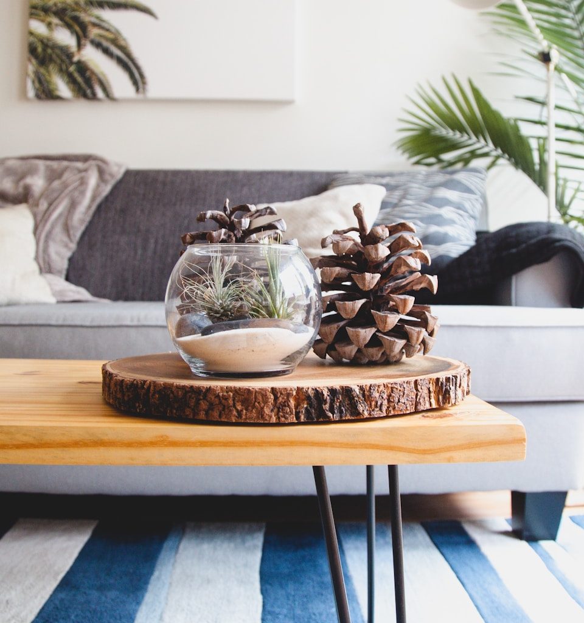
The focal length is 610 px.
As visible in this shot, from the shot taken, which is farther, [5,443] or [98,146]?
[98,146]

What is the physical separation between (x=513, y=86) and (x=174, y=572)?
2.07 metres

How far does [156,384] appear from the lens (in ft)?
1.75

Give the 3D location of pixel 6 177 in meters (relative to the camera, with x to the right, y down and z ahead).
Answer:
(-0.89, -0.42, 1.92)

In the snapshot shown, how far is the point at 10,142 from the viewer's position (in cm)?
235

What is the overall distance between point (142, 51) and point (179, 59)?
14 centimetres

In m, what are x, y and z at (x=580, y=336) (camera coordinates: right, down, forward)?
(0.54, 0.05, 1.16)

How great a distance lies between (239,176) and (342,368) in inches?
53.7

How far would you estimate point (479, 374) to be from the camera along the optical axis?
115 centimetres

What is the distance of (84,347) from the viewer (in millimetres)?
1196

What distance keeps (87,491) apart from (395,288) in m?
0.76

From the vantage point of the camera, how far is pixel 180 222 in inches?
72.5

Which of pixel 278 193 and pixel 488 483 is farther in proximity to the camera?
pixel 278 193

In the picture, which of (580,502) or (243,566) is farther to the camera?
(580,502)

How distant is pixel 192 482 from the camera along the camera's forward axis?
114 centimetres

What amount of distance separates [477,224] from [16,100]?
5.81 ft

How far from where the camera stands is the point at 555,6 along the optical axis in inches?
80.4

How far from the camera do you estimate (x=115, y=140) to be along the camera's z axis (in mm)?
2332

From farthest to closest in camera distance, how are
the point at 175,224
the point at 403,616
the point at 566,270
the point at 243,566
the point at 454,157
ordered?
1. the point at 454,157
2. the point at 175,224
3. the point at 566,270
4. the point at 243,566
5. the point at 403,616

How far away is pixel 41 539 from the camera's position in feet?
3.74

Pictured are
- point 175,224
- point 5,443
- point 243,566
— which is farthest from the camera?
point 175,224

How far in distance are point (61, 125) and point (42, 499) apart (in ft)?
4.94

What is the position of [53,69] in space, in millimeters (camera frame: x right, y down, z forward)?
(-894, -907, 2301)
